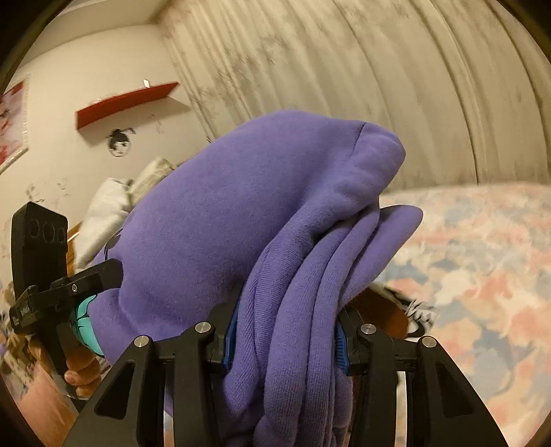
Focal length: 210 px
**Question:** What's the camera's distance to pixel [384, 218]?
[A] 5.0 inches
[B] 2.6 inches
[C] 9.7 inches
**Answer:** [A] 5.0 inches

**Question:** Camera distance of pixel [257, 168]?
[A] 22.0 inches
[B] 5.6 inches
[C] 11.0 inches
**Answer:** [B] 5.6 inches

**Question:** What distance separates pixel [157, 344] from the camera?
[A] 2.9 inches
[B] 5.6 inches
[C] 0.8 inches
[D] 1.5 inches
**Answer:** [A] 2.9 inches

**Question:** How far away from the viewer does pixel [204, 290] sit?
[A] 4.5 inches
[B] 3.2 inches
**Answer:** [A] 4.5 inches

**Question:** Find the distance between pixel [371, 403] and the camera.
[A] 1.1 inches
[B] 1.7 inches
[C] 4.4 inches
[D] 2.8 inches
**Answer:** [B] 1.7 inches

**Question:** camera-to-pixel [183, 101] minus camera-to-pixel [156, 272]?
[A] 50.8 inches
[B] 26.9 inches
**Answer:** [A] 50.8 inches

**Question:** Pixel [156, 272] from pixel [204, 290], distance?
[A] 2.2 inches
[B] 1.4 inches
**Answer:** [B] 1.4 inches

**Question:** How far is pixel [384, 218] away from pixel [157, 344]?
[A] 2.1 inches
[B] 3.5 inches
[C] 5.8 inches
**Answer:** [C] 5.8 inches

